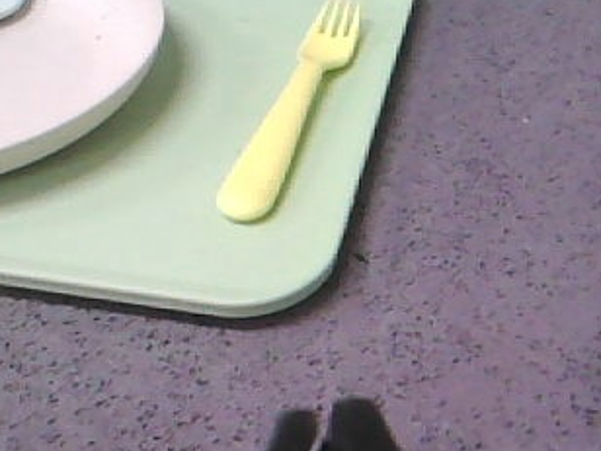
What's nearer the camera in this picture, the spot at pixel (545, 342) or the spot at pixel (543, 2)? The spot at pixel (545, 342).
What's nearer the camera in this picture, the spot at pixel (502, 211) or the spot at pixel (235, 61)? The spot at pixel (502, 211).
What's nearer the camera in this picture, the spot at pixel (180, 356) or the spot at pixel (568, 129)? The spot at pixel (180, 356).
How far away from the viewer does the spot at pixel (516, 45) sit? 46.2 cm.
